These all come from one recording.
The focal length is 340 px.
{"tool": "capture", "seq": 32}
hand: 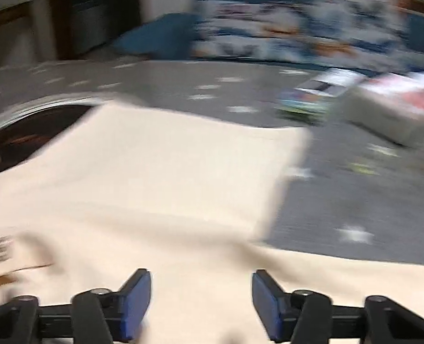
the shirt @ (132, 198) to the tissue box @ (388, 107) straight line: 32 cm
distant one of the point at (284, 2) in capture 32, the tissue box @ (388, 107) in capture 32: the point at (284, 2) in capture 32
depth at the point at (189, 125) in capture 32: 40 cm
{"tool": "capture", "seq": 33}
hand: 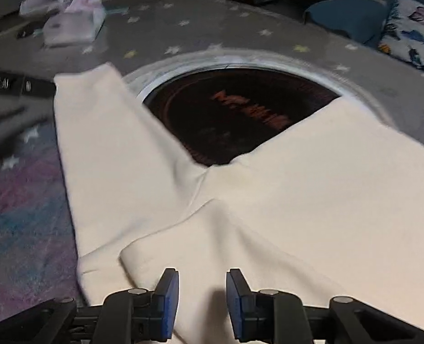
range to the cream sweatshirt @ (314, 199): 23 cm
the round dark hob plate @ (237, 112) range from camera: 33 cm
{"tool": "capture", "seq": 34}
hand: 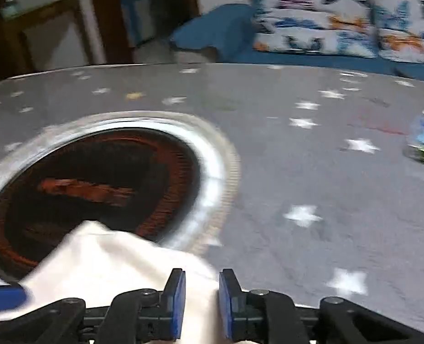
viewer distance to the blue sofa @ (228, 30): 140 cm
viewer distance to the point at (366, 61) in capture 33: 46 cm
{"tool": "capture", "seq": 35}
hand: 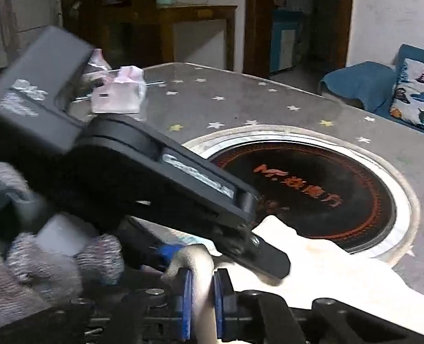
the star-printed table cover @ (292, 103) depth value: 62 cm
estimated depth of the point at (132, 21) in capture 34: 302 cm
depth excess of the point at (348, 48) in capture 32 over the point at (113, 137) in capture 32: 131 cm
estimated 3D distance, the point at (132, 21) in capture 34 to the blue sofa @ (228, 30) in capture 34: 201 cm
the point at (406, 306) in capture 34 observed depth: 17 cm
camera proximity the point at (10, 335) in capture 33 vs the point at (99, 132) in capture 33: the point at (10, 335) in capture 33
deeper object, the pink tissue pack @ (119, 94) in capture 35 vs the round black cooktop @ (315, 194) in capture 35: the pink tissue pack
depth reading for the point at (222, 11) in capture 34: 161 cm
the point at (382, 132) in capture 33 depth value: 31 cm
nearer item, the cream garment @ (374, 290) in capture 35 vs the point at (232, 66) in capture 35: the cream garment @ (374, 290) in capture 35
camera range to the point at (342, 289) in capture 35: 21 cm
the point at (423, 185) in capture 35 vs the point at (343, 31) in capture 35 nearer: the point at (423, 185) in capture 35
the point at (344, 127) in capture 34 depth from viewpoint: 34 cm
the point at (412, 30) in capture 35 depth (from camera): 169 cm
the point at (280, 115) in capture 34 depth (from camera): 37 cm
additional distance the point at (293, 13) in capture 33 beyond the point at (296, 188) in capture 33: 277 cm
